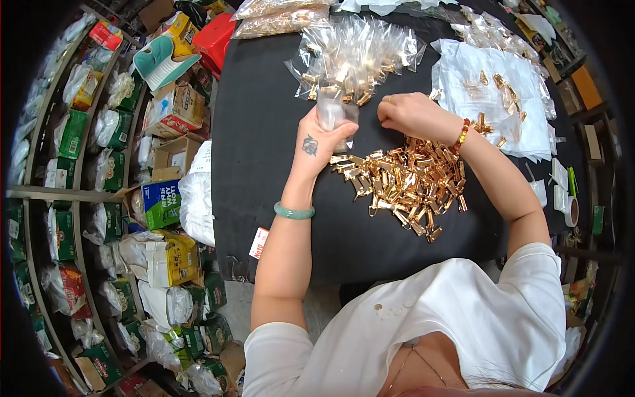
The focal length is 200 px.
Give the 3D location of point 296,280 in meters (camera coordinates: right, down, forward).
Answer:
(-0.030, 0.104, 0.278)

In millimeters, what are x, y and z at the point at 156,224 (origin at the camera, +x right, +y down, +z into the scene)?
(-766, 83, 744)

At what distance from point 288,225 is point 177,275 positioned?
31.32 inches

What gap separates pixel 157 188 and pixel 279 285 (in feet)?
2.80

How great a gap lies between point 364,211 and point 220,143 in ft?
0.98

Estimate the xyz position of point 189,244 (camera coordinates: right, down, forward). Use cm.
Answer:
(-63.1, 18.1, 85.0)

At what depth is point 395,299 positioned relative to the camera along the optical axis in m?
0.21

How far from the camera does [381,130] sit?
34.0cm

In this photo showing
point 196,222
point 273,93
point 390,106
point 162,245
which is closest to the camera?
point 390,106

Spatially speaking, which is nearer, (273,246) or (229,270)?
(273,246)

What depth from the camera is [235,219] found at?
0.35m

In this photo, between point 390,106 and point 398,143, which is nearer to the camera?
point 390,106

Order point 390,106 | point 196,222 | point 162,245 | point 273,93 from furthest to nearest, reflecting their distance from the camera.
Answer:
point 162,245, point 196,222, point 273,93, point 390,106

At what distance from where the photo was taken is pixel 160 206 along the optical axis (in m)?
0.75

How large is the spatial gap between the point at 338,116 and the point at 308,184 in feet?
0.35

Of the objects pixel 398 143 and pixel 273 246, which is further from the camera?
pixel 398 143

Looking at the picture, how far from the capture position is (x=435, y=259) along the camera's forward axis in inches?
11.88

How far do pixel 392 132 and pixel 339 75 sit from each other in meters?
0.15

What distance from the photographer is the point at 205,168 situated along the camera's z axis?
398mm

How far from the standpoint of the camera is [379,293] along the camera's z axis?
23.0cm

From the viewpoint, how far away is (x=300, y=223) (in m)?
0.29

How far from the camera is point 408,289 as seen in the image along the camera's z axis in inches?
8.63

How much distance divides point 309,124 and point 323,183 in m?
0.10
